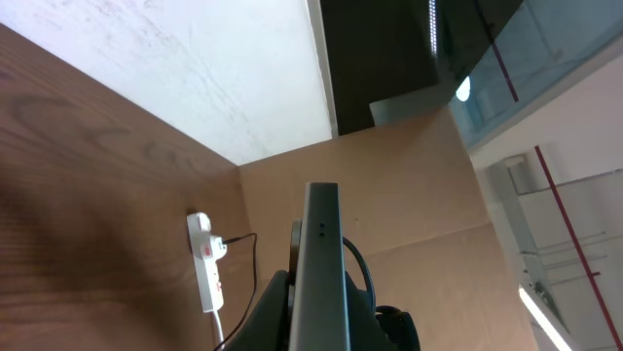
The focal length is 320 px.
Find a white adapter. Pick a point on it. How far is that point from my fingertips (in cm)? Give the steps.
Where the fingertips would meet: pixel (310, 287), depth: about 9.5 cm
White adapter: pixel (208, 248), depth: about 64.8 cm
Forward = object depth - fingertip depth = 64.8 - 9.5 = 55.3 cm
Right of the fingertips: about -21.5 cm
Down from the fingertips: about 11.5 cm
Distance = sqrt(forward^2 + right^2 + down^2) = sqrt(55.3^2 + (-21.5)^2 + 11.5^2) = 60.4 cm
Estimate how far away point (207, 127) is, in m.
0.780
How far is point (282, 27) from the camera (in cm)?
51.3
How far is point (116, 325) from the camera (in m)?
0.415
